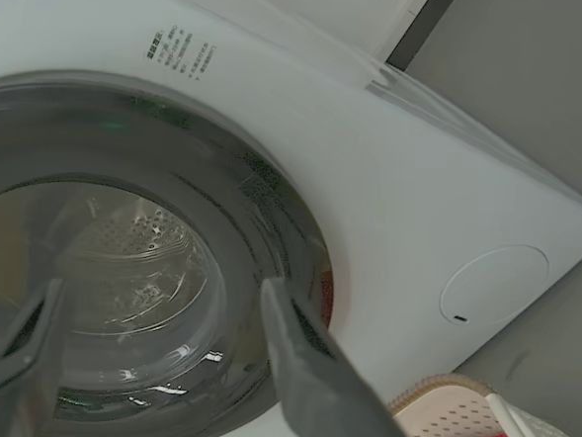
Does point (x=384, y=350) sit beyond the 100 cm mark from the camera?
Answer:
Nope
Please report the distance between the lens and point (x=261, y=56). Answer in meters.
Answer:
~0.396 m
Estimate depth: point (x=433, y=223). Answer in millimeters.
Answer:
~524 mm
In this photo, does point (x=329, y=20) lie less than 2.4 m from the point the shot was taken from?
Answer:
Yep
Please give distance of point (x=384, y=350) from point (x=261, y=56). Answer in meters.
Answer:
~0.377 m
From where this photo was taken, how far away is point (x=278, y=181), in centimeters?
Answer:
~40.8 cm
